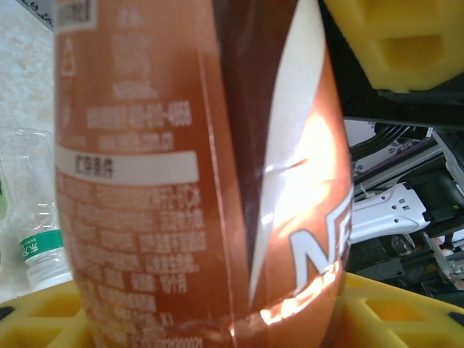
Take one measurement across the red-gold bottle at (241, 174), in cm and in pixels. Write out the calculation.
Real size: about 5.6 cm
Endpoints: (56, 174), (350, 174)
Apparent size = 350 - 56 = 294 px
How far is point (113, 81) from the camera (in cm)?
4.3
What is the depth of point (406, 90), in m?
0.054
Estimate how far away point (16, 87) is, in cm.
38.2
